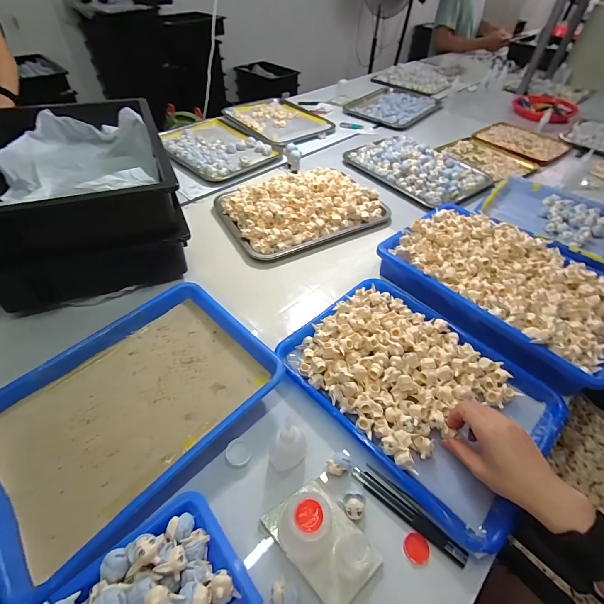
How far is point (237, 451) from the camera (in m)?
0.385
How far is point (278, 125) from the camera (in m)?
1.098
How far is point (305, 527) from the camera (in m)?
0.292
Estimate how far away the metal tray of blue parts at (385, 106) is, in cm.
123.2
